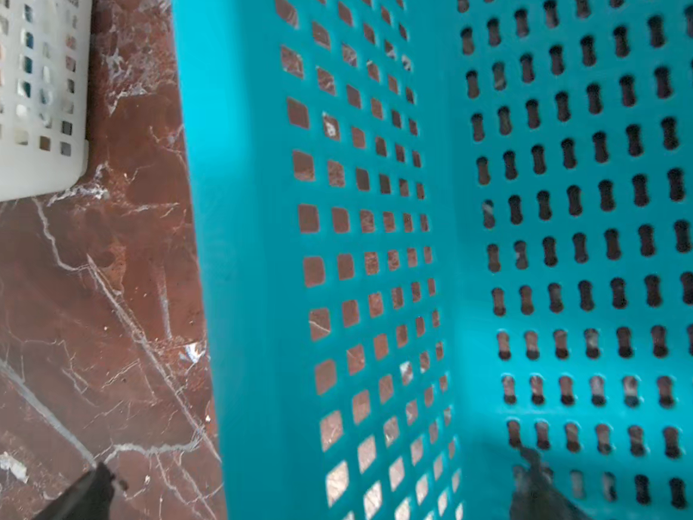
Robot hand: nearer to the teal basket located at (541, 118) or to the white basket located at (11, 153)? The teal basket
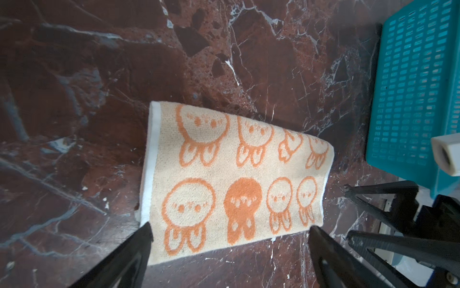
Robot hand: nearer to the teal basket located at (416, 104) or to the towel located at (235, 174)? The towel
